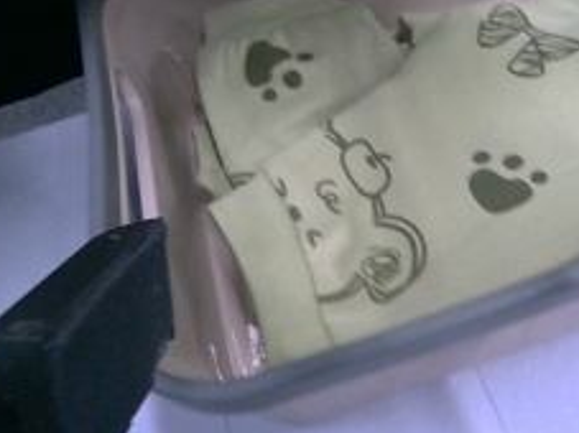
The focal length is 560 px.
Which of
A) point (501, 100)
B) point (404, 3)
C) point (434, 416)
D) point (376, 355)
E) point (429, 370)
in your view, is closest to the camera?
point (376, 355)

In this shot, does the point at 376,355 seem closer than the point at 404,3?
Yes

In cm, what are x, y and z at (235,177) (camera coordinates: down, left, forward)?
(-1.5, 1.9, 20.8)

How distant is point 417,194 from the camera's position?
0.658 ft

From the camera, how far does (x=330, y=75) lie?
219mm

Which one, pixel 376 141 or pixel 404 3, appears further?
pixel 404 3

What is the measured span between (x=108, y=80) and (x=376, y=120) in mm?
96

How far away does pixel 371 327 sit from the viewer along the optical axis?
17.7 centimetres

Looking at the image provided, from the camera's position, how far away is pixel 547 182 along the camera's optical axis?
0.188 m

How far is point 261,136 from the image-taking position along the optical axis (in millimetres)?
214

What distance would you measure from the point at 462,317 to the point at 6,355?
3.40 inches

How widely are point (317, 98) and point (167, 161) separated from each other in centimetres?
6.6

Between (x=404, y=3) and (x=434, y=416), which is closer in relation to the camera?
(x=434, y=416)

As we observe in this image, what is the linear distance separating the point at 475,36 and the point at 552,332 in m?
0.128

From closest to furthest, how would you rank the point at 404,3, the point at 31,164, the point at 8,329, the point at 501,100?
the point at 8,329
the point at 501,100
the point at 404,3
the point at 31,164

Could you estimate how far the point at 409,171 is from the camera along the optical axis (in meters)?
0.205

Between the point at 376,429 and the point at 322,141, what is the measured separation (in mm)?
104

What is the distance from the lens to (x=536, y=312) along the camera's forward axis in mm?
117

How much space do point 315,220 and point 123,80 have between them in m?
0.094

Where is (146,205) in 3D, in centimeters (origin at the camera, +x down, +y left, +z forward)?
(-0.4, 4.9, 19.8)

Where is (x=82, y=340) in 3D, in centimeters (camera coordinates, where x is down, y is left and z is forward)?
(1.5, 2.4, 6.9)

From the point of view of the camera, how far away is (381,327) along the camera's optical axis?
17.7 cm

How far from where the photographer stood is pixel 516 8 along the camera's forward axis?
0.239 metres
